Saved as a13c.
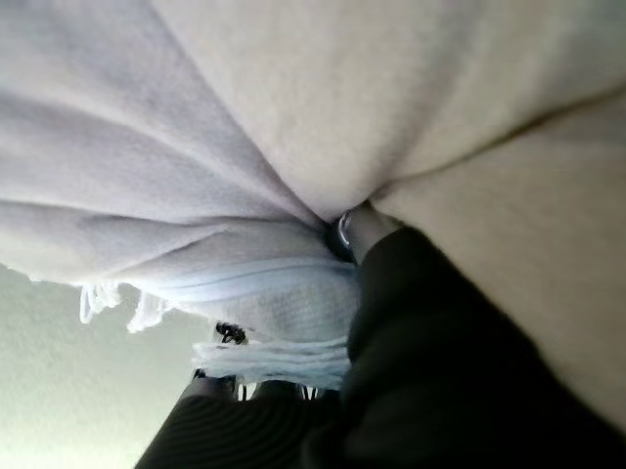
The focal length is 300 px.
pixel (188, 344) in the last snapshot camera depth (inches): 22.3
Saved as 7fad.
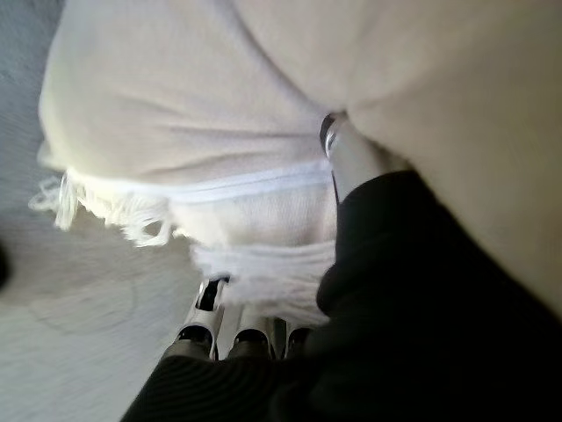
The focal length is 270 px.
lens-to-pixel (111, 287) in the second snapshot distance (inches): 11.5
